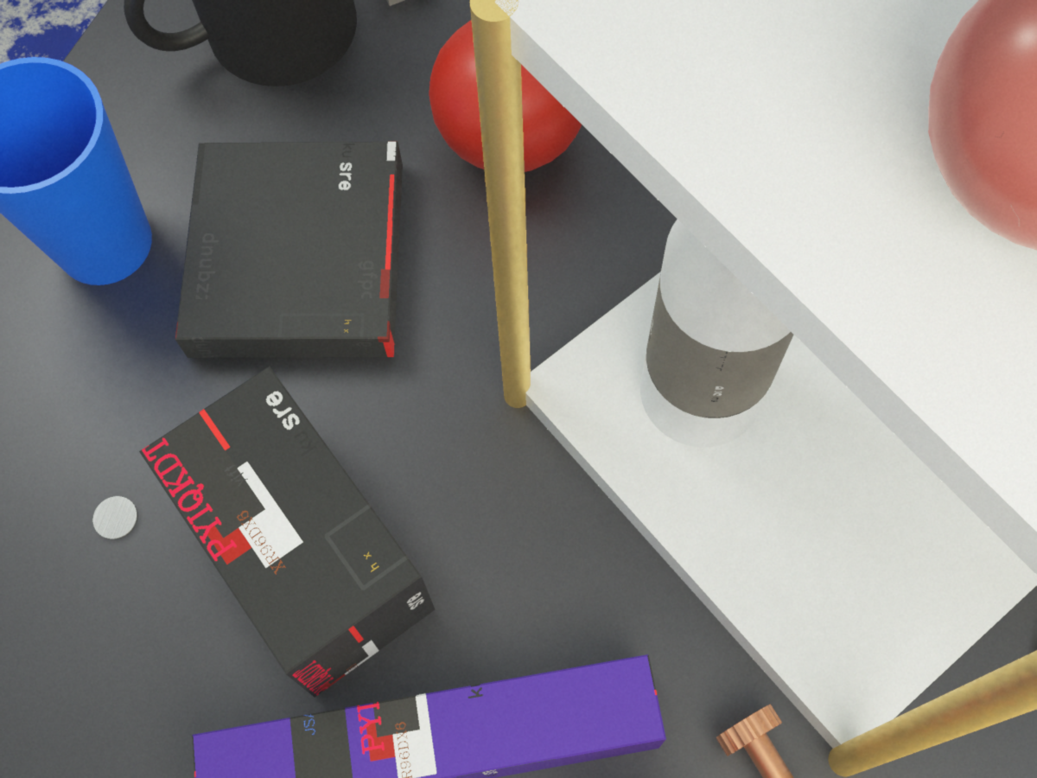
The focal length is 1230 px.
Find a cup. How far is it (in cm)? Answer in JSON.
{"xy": [83, 197], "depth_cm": 57.1}
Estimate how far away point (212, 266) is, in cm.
62.8
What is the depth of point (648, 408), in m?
0.593
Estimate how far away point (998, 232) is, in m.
0.293
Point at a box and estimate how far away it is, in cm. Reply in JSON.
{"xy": [454, 730], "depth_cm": 52.5}
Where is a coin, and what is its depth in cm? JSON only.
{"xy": [115, 518], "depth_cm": 60.3}
